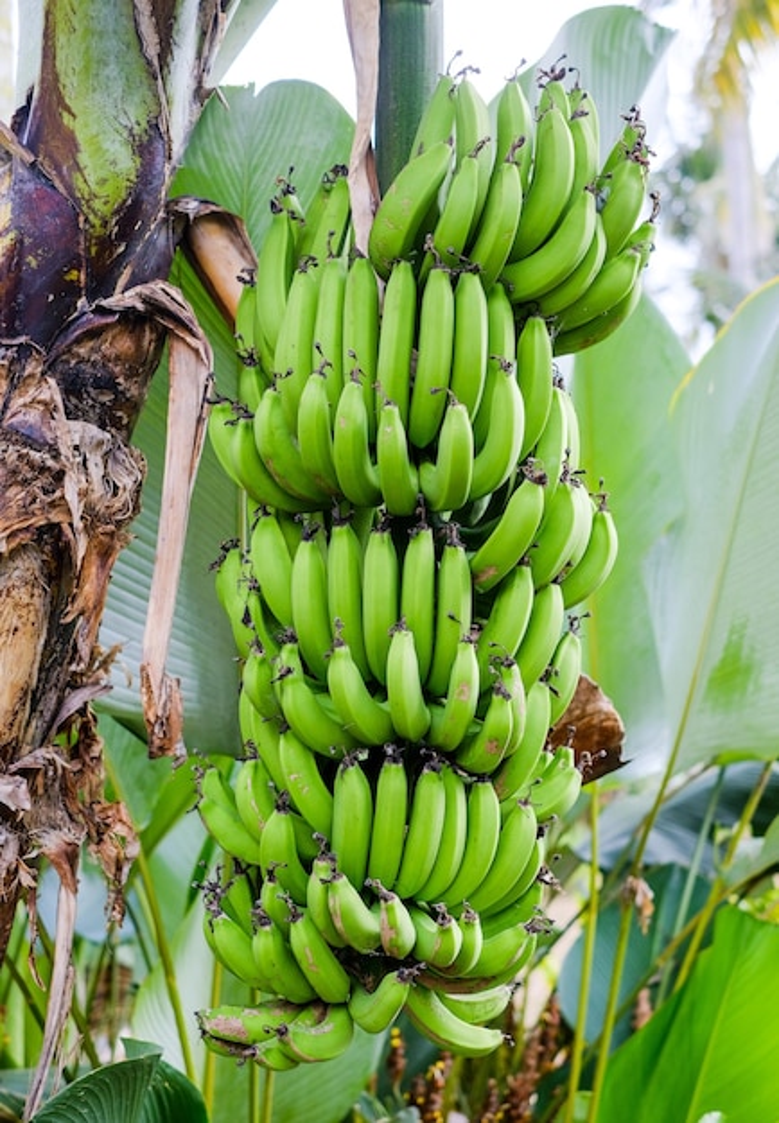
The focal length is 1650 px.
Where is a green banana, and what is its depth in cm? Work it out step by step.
Location: (431, 357)
Edge pixels: (422, 447), (442, 268)
Apparent size = √((442 − 422)² + (447 − 268)²) = 180 px
Actual size ≈ 16.3 cm
Distance = focal length × actual size ÷ apparent size = 1650 × 16.3 ÷ 180 = 149.4 cm
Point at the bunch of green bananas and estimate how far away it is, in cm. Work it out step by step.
Location: (413, 576)
Edge pixels: (341, 1050), (478, 95)
Apparent size = √((478 − 341)² + (1050 − 95)²) = 965 px
Actual size ≈ 87.8 cm
Distance = focal length × actual size ÷ apparent size = 1650 × 87.8 ÷ 965 = 150.1 cm
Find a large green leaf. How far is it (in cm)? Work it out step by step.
Location: (214, 517)
Edge pixels: (144, 732), (268, 87)
Apparent size = √((268 − 144)² + (732 − 87)²) = 657 px
Actual size ≈ 76.3 cm
Distance = focal length × actual size ÷ apparent size = 1650 × 76.3 ÷ 657 = 191.6 cm
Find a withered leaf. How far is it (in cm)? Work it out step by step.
Location: (591, 731)
Edge pixels: (580, 675), (600, 775)
Apparent size = √((600 − 580)² + (775 − 675)²) = 102 px
Actual size ≈ 10.6 cm
Distance = focal length × actual size ÷ apparent size = 1650 × 10.6 ÷ 102 = 171.5 cm
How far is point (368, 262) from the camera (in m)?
1.541
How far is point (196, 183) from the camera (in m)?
1.899
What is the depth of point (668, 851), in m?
2.477
